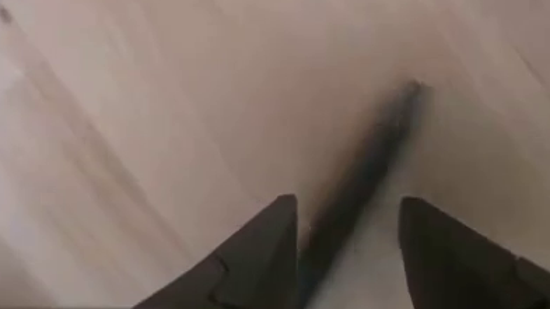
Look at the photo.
Question: Give me the direct distance from point [158, 153] to the dark slim pen located at [378, 157]. Give it in inches. Reply in plain English.
Answer: About 2.3 in apart.

Question: Report the depth value at the dark slim pen located at [378, 157]. Give it in inches. Reply in plain English.
Answer: That's 4.3 in.

Question: Which is nearer to the camera, would you say: point [62, 24] or point [433, 118]? Reply in plain English.
Answer: Point [433, 118] is closer.

Question: Can you tell how far point [262, 88] is from the camera, in inches? Reply in plain English.
Answer: Depth: 4.5 in.

Question: Given point [385, 17] and point [158, 153], return the one closer to the camera. Reply in plain English.
Answer: The closer one is point [385, 17].

Question: how far away is point [449, 206] from the camera in this shot
Give it in inches. Reply in plain English.
Answer: Roughly 4.2 in.

Question: Estimate depth: point [186, 32]. Give it in inches. Reply in plain English.
Answer: Around 4.6 in.

